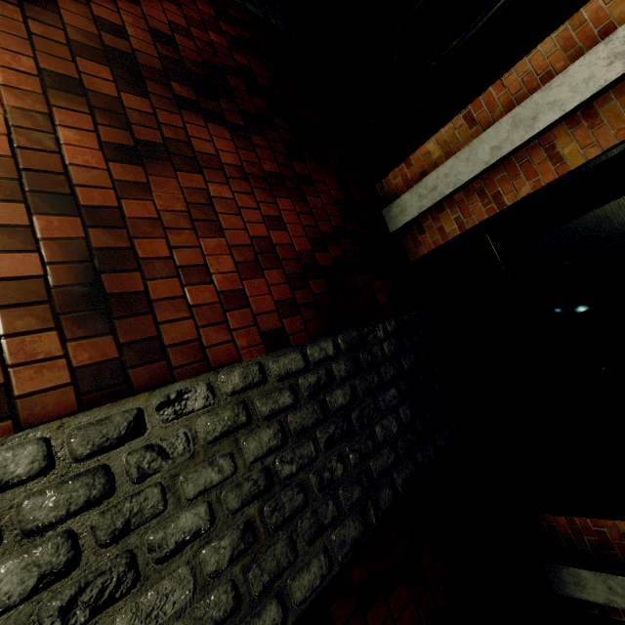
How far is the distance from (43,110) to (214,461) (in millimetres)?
2092

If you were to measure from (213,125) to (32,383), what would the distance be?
217 centimetres

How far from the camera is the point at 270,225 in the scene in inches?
96.9

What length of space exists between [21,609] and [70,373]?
2.61 ft

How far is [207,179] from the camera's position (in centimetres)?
224

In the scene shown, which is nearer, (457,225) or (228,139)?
(228,139)

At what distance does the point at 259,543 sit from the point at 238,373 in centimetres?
85

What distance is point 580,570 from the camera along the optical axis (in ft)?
9.45

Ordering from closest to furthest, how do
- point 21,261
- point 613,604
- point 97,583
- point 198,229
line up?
point 97,583
point 21,261
point 198,229
point 613,604

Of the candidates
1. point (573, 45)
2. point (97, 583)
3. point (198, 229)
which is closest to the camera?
point (97, 583)

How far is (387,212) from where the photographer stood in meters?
3.66

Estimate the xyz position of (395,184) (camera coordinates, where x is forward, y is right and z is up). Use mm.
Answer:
(3703, 978, 1522)

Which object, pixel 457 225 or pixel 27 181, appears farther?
pixel 457 225

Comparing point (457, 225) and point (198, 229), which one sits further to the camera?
point (457, 225)

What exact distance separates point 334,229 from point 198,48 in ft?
6.40

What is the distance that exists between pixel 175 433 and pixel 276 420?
574 mm

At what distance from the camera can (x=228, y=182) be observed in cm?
236

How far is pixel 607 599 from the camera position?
109 inches

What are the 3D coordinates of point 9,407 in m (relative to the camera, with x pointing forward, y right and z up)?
(1.21, -1.18, -0.37)

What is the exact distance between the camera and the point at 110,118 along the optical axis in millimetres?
1940

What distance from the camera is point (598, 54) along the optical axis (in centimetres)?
227

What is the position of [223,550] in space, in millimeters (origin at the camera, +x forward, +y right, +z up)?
(1446, -414, -1101)

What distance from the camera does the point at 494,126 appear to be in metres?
2.79
